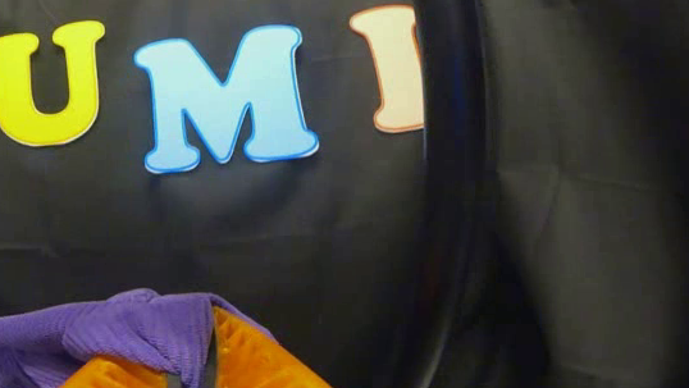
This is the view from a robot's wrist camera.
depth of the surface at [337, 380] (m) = 0.916
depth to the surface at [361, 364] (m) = 0.927
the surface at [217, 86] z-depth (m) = 0.768
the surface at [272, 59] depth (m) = 0.789
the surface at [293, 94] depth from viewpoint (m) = 0.806
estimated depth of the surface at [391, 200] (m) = 0.877
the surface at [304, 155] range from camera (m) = 0.820
